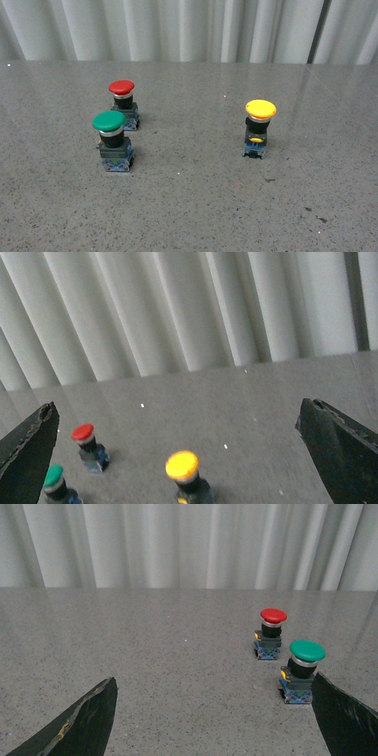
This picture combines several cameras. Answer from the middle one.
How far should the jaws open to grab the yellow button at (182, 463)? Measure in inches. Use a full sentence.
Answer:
The width across the yellow button at (182, 463) works out to 1.4 inches.
